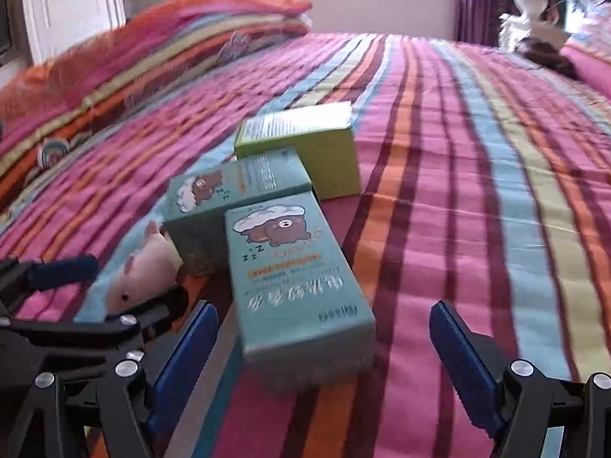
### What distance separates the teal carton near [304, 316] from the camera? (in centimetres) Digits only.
11.9

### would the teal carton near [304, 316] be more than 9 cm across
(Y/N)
N

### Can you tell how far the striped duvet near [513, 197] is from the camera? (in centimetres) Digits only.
23.8

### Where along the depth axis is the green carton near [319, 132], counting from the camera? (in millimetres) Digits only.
213

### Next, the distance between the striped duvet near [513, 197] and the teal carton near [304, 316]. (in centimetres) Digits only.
21.8

